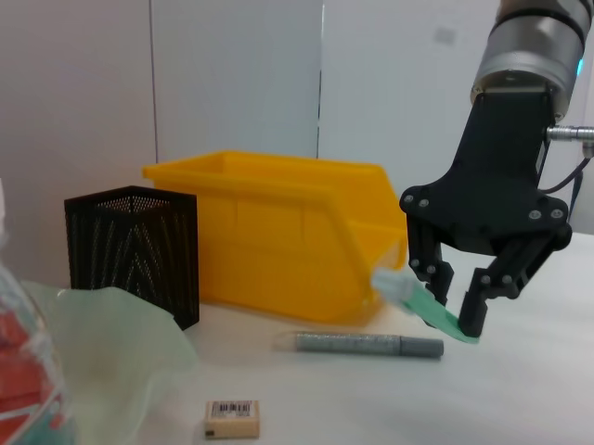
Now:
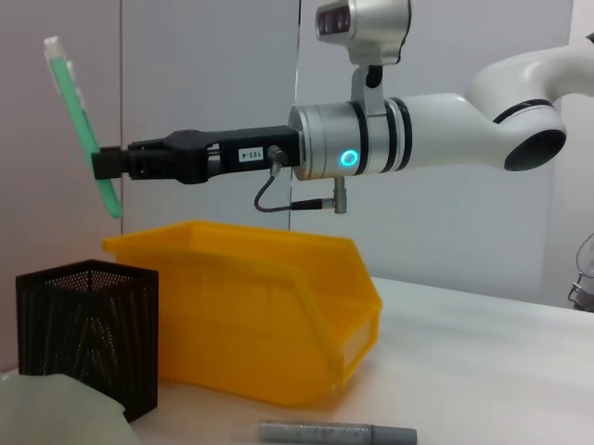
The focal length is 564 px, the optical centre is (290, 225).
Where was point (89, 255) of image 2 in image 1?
[130, 183]
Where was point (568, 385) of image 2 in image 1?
[593, 304]
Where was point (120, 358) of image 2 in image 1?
[164, 275]
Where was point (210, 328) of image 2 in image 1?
[246, 250]
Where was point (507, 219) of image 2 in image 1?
hidden
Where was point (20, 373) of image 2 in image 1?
[73, 288]
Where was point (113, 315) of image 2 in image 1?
[157, 235]
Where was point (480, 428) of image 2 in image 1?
[504, 341]
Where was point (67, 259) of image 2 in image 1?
[107, 187]
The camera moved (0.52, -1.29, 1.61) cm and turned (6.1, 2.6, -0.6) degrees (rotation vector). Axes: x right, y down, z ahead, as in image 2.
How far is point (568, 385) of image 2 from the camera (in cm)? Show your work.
Same point in image 1: (593, 304)
Lens distortion: small
With the camera's turn undone = (593, 304) rotated by (-6.1, -2.6, 0.6) degrees = (566, 367)
Shift in y = 367 - 385 = -18 px
Pixels from centre = 367 - 225 = 142 px
Depth = (focal length * move down - pixels from centre * move ahead) / shift = (564 * (-1.29) - 142 * 1.61) / (-18) = (-727.56 - 228.62) / (-18) = -956.18 / (-18) = 53.1 cm
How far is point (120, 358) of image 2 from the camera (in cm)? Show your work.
Same point in image 1: (164, 275)
Lens distortion: small
With the camera's turn undone = (164, 275) rotated by (-6.1, -2.6, 0.6) degrees = (134, 336)
Shift in y = 336 - 358 = -22 px
Pixels from centre = 336 - 225 = 111 px
Depth = (focal length * move down - pixels from centre * move ahead) / shift = (564 * (-1.29) - 111 * 1.61) / (-22) = (-727.56 - 178.71) / (-22) = -906.27 / (-22) = 41.2 cm
